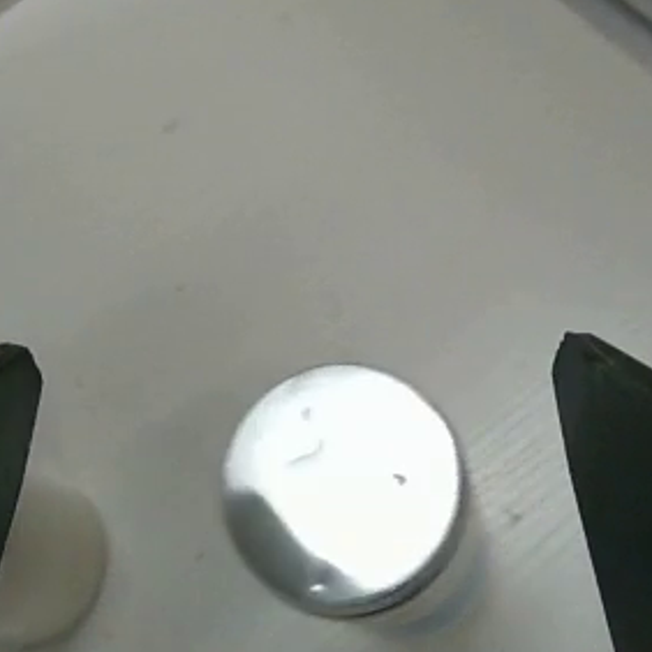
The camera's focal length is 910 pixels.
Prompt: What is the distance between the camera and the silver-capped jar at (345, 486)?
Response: 211 mm

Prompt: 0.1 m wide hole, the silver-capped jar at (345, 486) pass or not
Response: yep

